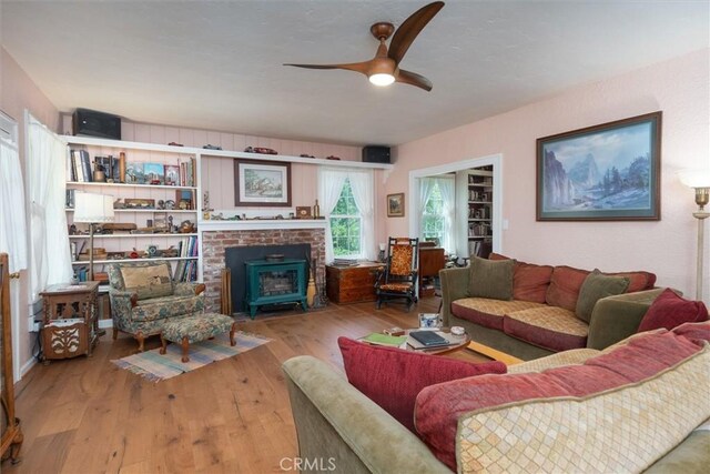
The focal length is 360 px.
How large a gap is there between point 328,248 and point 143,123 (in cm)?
312

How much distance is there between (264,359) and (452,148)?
3.66 meters

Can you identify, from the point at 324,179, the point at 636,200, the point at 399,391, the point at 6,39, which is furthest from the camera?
the point at 324,179

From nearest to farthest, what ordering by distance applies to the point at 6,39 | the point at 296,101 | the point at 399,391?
the point at 399,391, the point at 6,39, the point at 296,101

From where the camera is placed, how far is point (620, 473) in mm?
711

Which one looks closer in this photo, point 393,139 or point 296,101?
point 296,101

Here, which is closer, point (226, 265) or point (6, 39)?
point (6, 39)

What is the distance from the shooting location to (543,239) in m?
3.93

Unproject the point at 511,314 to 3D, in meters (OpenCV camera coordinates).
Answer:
(1.35, 0.67, 3.08)

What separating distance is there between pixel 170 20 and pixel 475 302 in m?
3.37

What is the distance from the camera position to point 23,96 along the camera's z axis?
3.05 metres

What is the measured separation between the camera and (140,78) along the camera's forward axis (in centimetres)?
313

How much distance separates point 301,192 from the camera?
5.74 metres

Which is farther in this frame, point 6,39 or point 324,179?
point 324,179

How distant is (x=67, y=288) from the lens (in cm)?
341

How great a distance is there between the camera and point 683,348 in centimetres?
104

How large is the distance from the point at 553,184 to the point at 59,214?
17.2ft

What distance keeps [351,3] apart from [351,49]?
0.56m

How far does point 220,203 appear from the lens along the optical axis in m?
5.18

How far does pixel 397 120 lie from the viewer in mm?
4578

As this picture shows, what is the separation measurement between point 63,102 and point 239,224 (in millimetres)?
2269

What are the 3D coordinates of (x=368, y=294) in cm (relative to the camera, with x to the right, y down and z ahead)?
(22, 92, 571)

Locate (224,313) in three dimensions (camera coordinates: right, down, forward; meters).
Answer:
(-1.71, 1.01, 4.71)
